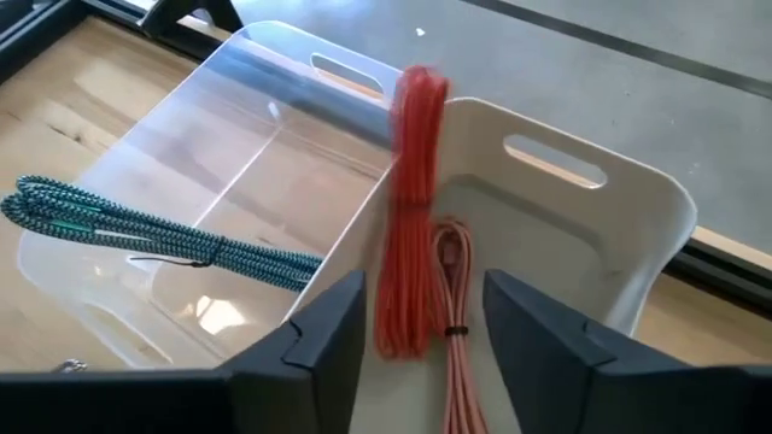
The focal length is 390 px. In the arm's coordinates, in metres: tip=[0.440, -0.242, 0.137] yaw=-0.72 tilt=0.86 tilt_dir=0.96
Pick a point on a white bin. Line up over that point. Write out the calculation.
White bin: pixel (627, 229)
Spot straight below the gripper: (440, 359)
Offset right in the image ≈ 0.108 m
Offset up in the image ≈ 0.062 m
Image right, in the arm's axes = (cos(yaw), sin(yaw)) = (cos(-0.72), sin(-0.72)) = (0.752, -0.659)
Image up, in the arm's axes = (-sin(yaw), cos(yaw)) = (0.659, 0.752)
Move = offset right · image right + offset up · image up = 0.108 · (0.752, -0.659) + 0.062 · (0.659, 0.752) = (0.122, -0.025) m
Goal = tip + move = (0.440, -0.242) + (0.122, -0.025) = (0.562, -0.267) m
Length of the move = √(0.122² + (-0.025)²) = 0.125 m
Lined up before the move (within 0.02 m)? 0.125 ≥ 0.02, so no
